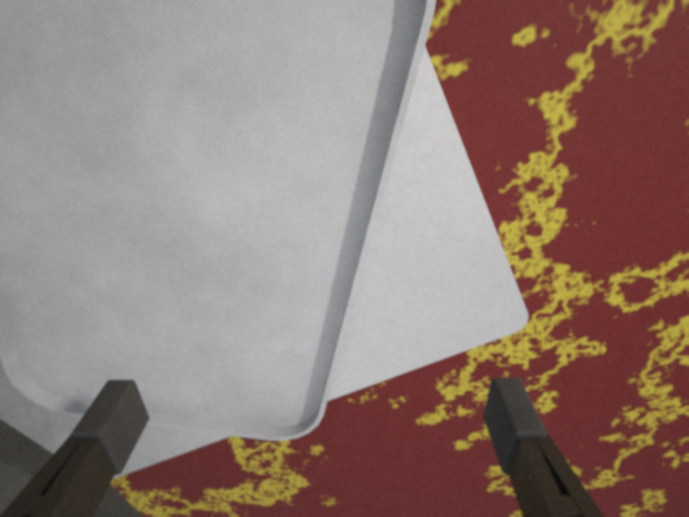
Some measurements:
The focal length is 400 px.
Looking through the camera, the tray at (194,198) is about 8.1 inches away.
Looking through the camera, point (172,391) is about 11.1 inches away.
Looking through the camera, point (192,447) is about 12.6 inches away.
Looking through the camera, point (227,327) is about 9.9 inches away.
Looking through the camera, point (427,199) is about 8.2 inches away.
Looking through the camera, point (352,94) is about 7.1 inches away.
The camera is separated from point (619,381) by 11.2 inches.
